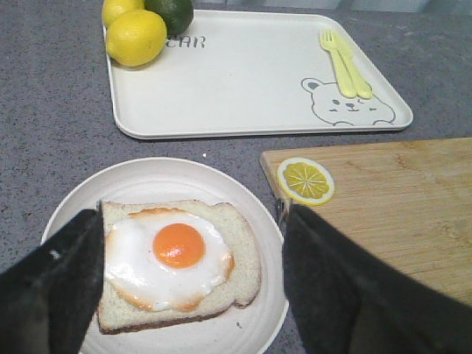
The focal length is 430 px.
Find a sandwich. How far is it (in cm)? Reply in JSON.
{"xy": [173, 258], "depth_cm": 33.7}
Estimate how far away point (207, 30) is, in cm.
63.6
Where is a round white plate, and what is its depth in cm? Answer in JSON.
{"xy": [173, 172], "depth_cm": 41.0}
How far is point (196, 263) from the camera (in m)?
0.340
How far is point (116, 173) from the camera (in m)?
0.392
